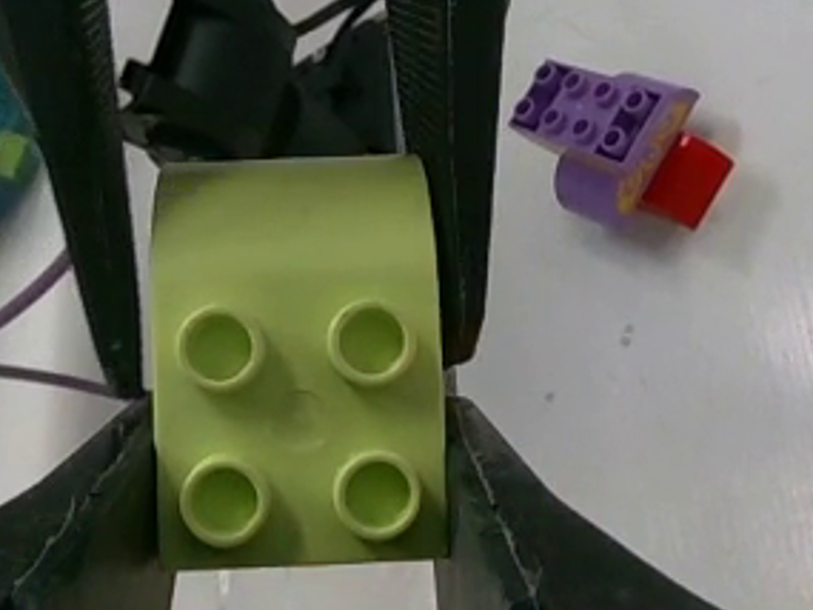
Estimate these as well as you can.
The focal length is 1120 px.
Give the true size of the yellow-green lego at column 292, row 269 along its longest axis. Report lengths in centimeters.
I'd guess 4.6 cm.

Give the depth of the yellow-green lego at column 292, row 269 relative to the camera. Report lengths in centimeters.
Somewhere near 12.5 cm.

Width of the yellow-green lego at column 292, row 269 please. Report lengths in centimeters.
3.2 cm wide.

